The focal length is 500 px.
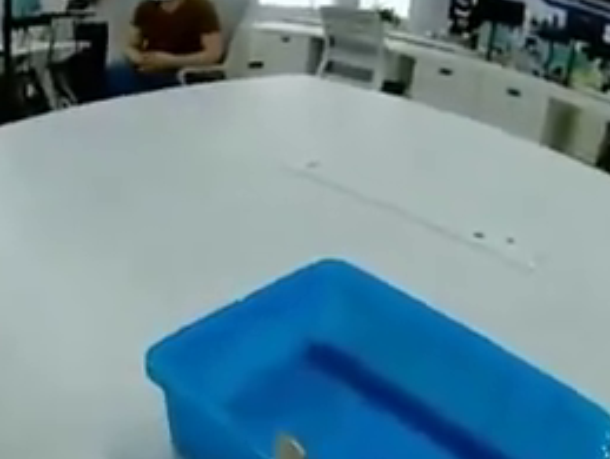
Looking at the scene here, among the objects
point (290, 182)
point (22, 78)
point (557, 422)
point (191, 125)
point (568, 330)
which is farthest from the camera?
point (22, 78)

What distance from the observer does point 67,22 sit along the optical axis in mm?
1938

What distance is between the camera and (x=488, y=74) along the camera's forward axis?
231.4cm

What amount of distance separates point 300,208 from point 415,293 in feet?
0.484

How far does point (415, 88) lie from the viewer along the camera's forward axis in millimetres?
2601

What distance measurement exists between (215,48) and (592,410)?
82.91 inches

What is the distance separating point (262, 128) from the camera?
0.683m

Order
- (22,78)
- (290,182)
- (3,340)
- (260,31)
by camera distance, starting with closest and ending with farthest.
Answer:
(3,340) → (290,182) → (22,78) → (260,31)

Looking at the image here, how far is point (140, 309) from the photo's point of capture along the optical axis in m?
0.295

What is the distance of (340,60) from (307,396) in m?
2.793

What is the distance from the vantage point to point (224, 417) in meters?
0.160

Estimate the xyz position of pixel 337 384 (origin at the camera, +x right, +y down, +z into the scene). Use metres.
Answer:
(0.017, 0.080, 0.248)

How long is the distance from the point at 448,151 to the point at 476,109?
1906mm

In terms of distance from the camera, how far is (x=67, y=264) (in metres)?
0.333

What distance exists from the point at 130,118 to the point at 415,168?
0.410 m

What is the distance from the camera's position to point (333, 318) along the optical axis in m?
0.261

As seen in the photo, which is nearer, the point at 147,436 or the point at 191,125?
the point at 147,436

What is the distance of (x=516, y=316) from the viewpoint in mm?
336

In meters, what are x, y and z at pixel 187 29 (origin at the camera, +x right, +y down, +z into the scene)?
(-0.492, -0.888, 2.005)

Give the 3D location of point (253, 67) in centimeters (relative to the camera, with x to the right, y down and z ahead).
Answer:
(-33.3, -110.5, 322.0)

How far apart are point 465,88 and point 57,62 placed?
6.422 ft

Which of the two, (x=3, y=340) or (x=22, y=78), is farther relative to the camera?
(x=22, y=78)

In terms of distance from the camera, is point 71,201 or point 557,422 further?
point 71,201
